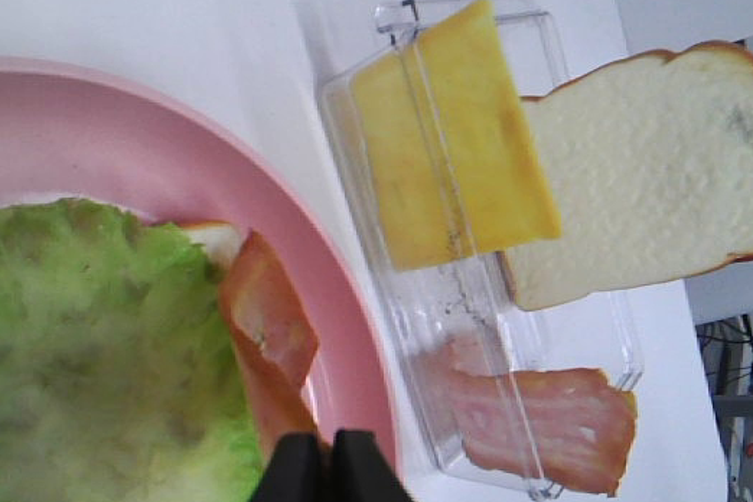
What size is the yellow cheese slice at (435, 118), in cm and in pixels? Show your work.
Physical span ~ 7.7 cm
Endpoints: (411, 41), (479, 251)
Apparent span = sqrt((479 - 411)**2 + (251 - 41)**2) = 221 px
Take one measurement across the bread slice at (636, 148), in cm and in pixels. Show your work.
Physical span ~ 10.0 cm
Endpoints: (618, 62), (665, 280)
Apparent span = sqrt((665 - 618)**2 + (280 - 62)**2) = 223 px
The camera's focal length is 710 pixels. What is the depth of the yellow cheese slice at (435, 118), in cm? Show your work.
Distance = focal length * physical span / apparent span = 710 * 7.7 / 221 = 24.7 cm
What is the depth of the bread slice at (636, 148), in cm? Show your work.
Distance = focal length * physical span / apparent span = 710 * 10.0 / 223 = 31.8 cm
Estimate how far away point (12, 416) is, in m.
0.153
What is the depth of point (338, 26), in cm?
30.3
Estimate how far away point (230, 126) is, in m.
0.250
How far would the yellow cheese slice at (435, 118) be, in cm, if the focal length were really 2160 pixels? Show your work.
Distance = focal length * physical span / apparent span = 2160 * 7.7 / 221 = 75.3 cm
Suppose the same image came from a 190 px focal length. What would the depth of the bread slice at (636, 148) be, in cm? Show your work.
Distance = focal length * physical span / apparent span = 190 * 10.0 / 223 = 8.5 cm
